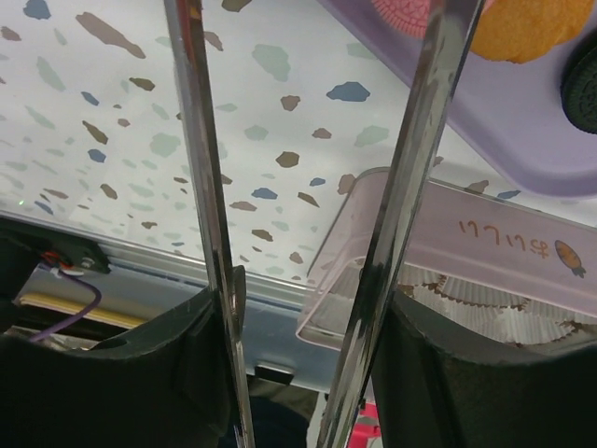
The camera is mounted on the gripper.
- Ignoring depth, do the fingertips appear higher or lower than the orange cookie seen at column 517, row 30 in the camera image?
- In the camera image, the fingertips appear lower than the orange cookie seen at column 517, row 30.
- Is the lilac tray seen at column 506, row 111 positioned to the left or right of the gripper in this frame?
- The lilac tray seen at column 506, row 111? right.
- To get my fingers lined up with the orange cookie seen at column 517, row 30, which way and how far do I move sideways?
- Roughly 6.7 centimetres right.
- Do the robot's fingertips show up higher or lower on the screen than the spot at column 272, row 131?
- In the 2D image, the robot's fingertips appear lower than the spot at column 272, row 131.
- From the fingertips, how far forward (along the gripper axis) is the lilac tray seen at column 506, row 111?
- Approximately 5.8 centimetres.
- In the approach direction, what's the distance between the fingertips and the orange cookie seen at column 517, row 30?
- 3.8 centimetres ahead.
